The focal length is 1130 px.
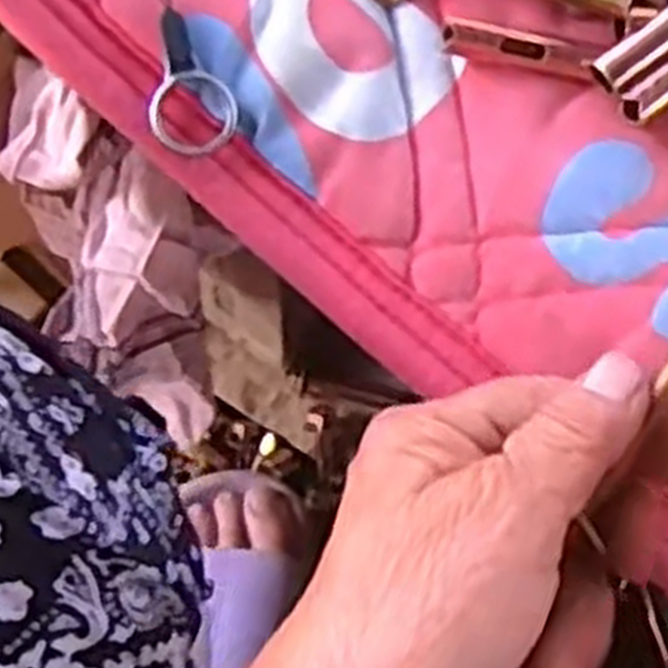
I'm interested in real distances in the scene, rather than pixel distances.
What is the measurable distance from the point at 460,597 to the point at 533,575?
0.018m

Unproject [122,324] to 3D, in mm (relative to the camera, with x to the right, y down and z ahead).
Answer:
(-83, -4, 445)

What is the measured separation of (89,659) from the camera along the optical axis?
10.98 inches

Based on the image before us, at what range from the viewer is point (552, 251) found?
0.319 meters

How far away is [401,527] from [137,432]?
112mm

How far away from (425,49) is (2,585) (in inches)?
7.43

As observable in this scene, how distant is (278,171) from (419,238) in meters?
0.046

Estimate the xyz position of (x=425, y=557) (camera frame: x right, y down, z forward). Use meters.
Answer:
(0.019, 0.045, 0.236)

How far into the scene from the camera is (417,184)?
0.328 m

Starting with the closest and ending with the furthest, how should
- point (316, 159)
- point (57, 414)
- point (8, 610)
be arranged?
point (8, 610) < point (57, 414) < point (316, 159)

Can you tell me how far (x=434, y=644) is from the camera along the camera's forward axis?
0.230 metres

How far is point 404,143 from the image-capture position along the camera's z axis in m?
0.329

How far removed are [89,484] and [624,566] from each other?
0.133 meters

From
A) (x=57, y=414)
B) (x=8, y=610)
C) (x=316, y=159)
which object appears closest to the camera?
(x=8, y=610)

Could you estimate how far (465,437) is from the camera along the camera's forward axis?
0.855 feet

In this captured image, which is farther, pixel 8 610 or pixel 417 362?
pixel 417 362

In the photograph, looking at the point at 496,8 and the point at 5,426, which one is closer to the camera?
the point at 5,426

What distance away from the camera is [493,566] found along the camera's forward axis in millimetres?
233

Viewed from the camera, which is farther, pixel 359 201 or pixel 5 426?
pixel 359 201

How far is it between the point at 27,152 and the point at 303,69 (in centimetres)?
15.5

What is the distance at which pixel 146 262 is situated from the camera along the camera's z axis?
43.4 cm

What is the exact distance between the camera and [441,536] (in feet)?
0.779

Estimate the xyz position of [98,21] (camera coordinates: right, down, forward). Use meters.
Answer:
(-0.069, -0.091, 0.325)
